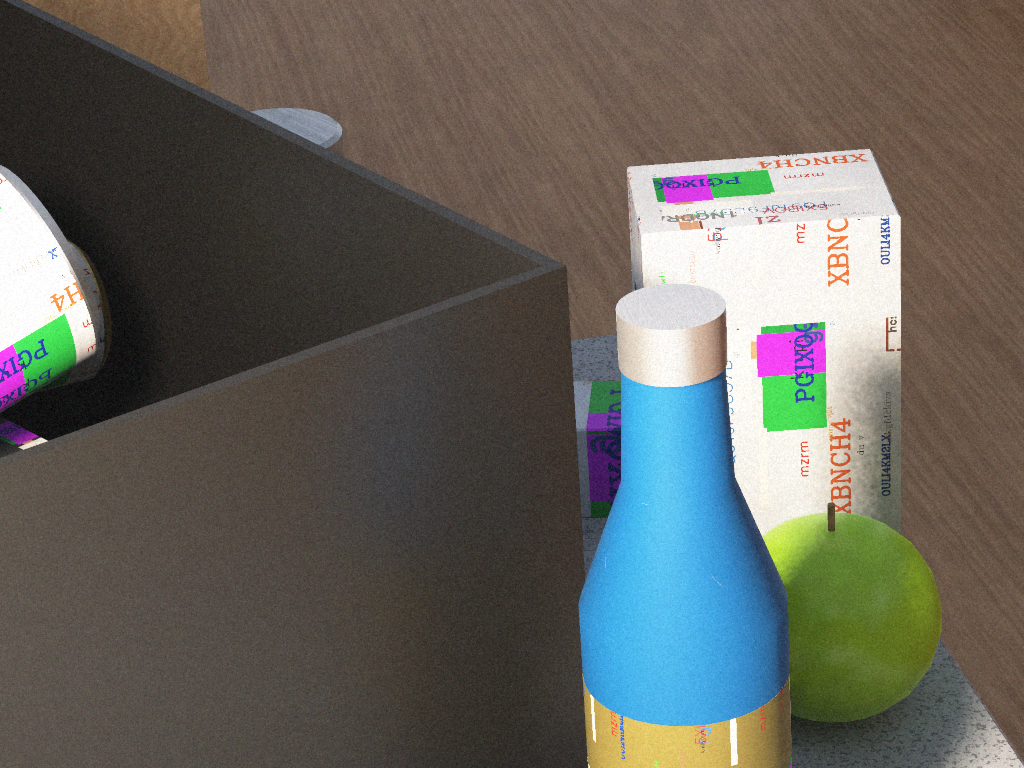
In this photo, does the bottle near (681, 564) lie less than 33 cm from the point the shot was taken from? No
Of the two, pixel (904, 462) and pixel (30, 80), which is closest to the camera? pixel (30, 80)
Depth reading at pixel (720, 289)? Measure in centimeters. 96.4
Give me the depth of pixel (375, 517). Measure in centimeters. 79.2
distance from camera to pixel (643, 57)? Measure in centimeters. 349.3
